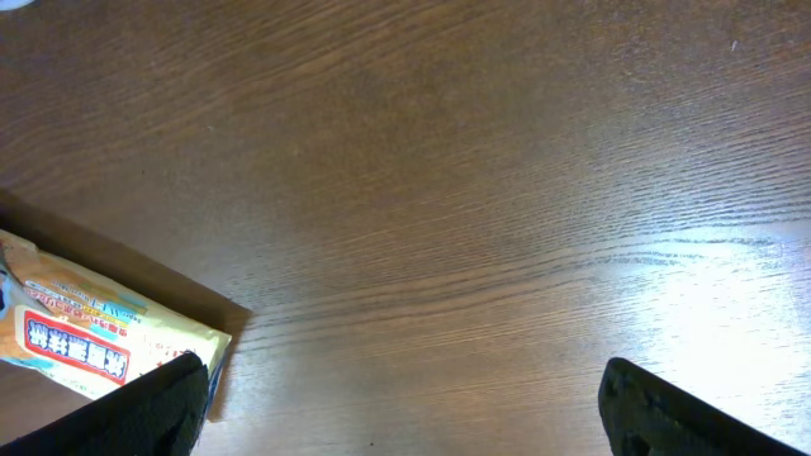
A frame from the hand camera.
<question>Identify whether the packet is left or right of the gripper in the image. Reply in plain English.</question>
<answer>My answer: left.</answer>
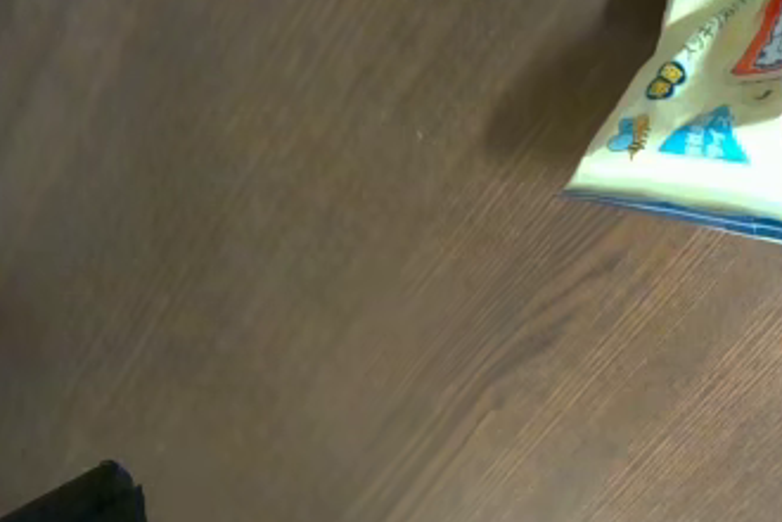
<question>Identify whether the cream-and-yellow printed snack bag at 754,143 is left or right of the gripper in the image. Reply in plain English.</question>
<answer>My answer: right.</answer>
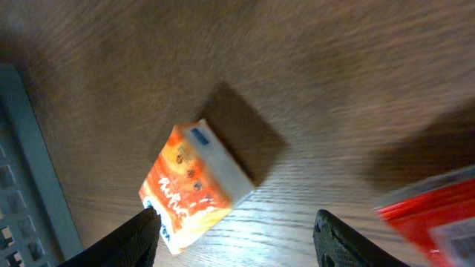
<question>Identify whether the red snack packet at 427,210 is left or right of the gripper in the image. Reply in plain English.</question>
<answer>My answer: right.</answer>
